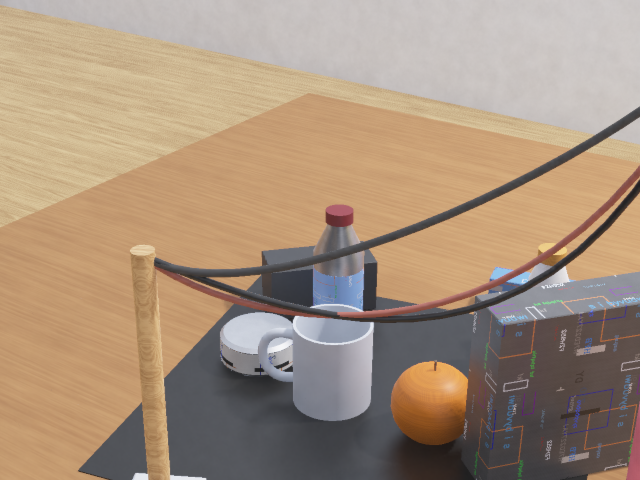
Prompt: Which object has the greater depth, point 633,260 or the can at 247,343?
Response: point 633,260

Prompt: Which object has the greater depth, point 14,322 or the mug at 326,367?
Response: point 14,322

Prompt: Which object has the greater depth, point 488,308 or point 459,197?
Response: point 459,197

Prompt: Which object has the greater depth, point 164,118 or point 441,186?
Response: point 164,118

Prompt: What's the as-the-crow-flies distance from the mug at 326,367 to point 633,260?
Response: roughly 55.3 cm

Prompt: How far is point 196,365 from me, looking through this camera?
Response: roughly 110.2 cm

Prompt: What's the as-the-crow-flies distance from point 164,118 to the can at 247,343?
Response: roughly 280.8 cm

Prompt: Determine the distance from point 14,322 to point 488,308.
Response: roughly 59.6 cm

